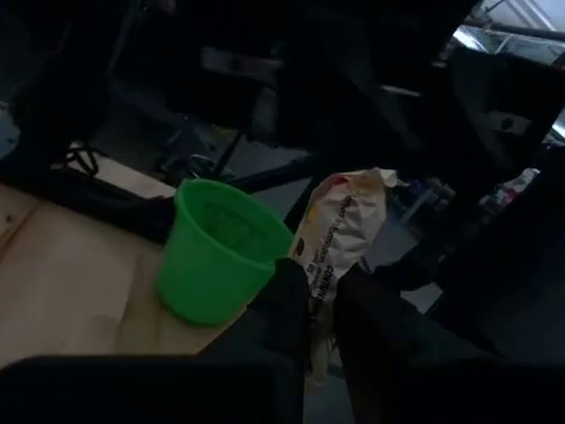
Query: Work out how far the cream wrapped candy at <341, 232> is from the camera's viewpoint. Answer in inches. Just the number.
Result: 3.9
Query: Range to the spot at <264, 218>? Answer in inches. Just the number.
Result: 20.8
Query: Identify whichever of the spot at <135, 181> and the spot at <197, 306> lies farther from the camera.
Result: spot at <135, 181>
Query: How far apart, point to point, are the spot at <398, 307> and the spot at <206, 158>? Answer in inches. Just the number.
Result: 112.7
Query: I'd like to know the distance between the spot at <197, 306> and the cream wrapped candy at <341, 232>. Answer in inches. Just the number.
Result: 15.0
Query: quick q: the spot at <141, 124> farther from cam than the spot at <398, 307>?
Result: yes
